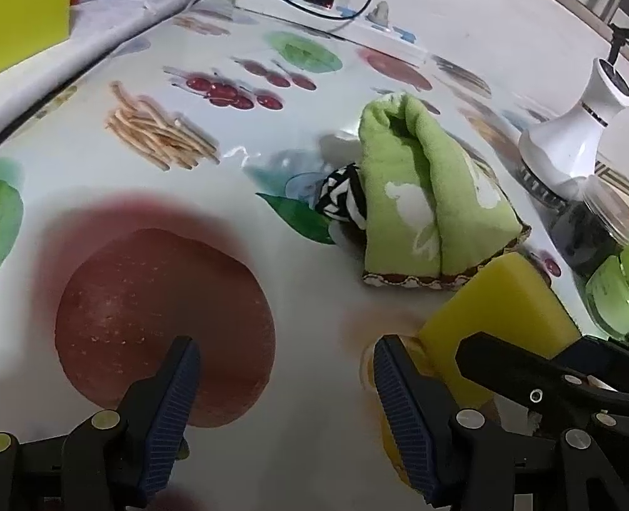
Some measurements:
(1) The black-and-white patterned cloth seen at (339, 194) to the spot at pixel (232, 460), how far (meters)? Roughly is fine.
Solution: Roughly 0.13 meters.
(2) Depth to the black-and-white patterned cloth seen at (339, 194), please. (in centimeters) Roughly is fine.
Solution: Roughly 19 centimeters.
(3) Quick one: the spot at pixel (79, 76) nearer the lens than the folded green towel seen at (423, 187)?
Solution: No.
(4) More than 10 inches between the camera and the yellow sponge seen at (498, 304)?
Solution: No.
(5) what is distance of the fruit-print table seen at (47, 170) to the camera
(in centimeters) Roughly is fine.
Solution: Roughly 14 centimeters.
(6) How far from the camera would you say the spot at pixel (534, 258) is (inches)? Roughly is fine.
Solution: Roughly 10 inches.
